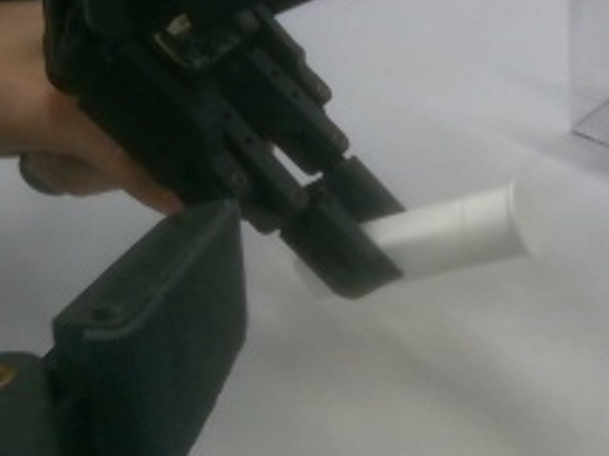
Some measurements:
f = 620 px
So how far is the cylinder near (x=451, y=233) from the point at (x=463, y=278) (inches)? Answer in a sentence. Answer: The vector from the cylinder near (x=451, y=233) to the point at (x=463, y=278) has a length of 3.2 inches.
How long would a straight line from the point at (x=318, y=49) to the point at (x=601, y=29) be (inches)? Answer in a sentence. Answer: The 3D distance between the point at (x=318, y=49) and the point at (x=601, y=29) comes to 10.4 inches.
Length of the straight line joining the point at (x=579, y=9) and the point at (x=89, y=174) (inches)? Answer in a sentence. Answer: Taking depth into account, the point at (x=579, y=9) and the point at (x=89, y=174) are 9.3 inches apart.
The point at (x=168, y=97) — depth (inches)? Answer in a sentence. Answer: The z-distance from the camera to the point at (x=168, y=97) is 7.0 inches.
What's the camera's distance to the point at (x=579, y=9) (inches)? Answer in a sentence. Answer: Along the camera's viewing axis, the point at (x=579, y=9) is 11.3 inches out.
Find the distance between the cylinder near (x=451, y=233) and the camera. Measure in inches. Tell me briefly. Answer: The camera depth at the cylinder near (x=451, y=233) is 7.9 inches.
